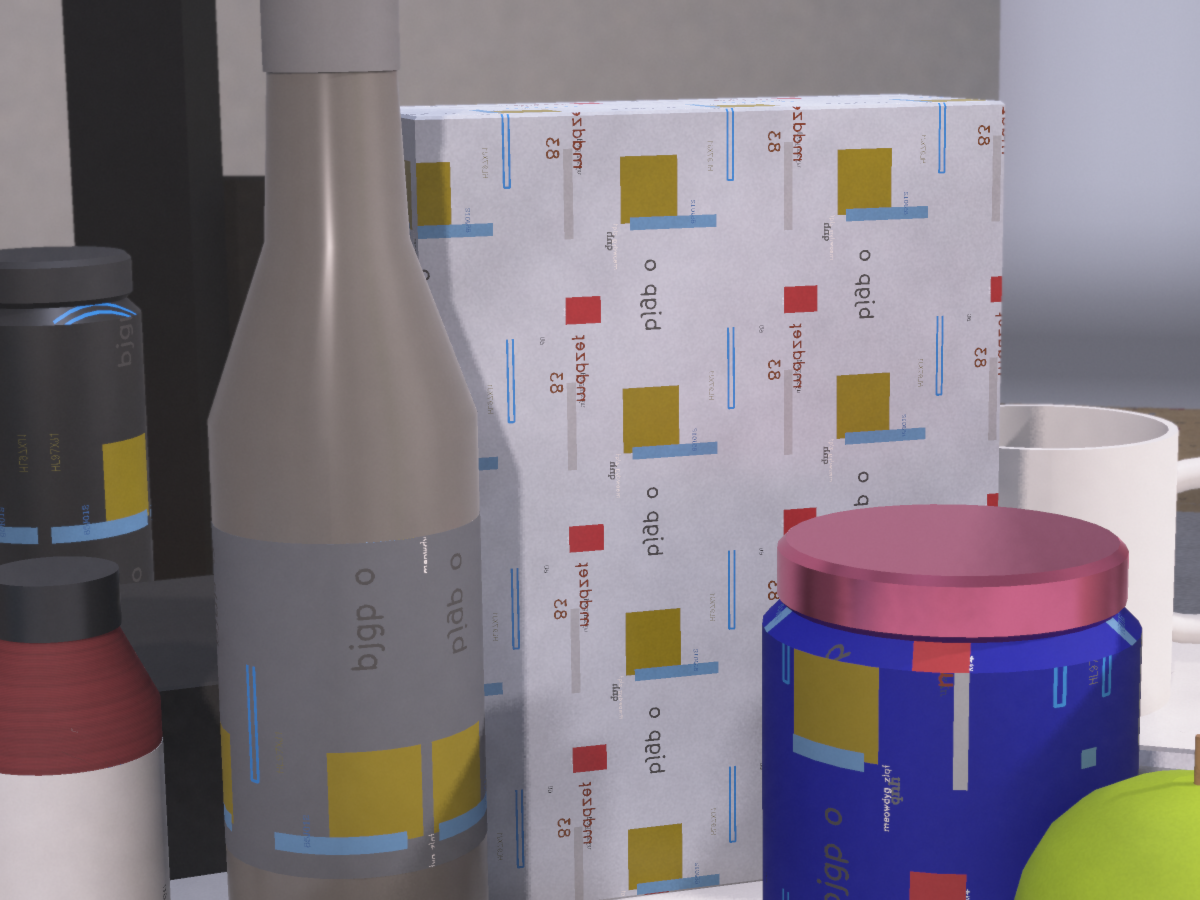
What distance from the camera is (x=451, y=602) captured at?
52.4 cm

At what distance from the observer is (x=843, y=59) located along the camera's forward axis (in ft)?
16.852

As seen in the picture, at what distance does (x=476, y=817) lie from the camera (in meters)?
0.541

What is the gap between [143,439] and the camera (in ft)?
2.611

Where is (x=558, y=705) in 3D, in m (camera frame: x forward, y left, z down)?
(0.603, 0.010, 0.064)

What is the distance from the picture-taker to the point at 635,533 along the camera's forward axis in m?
0.602

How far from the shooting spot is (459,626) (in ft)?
1.730

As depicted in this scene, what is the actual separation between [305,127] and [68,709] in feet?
0.459

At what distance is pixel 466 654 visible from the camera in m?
0.531

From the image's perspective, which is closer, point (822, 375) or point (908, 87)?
point (822, 375)

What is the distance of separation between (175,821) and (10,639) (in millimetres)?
114

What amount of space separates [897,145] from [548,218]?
9.3cm

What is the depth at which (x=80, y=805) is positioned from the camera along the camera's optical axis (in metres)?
0.534

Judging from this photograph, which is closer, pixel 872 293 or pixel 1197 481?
pixel 872 293

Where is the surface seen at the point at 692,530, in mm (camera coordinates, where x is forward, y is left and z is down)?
(606, -23, 20)

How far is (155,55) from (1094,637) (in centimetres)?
217.5

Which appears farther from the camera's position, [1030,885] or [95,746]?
[95,746]
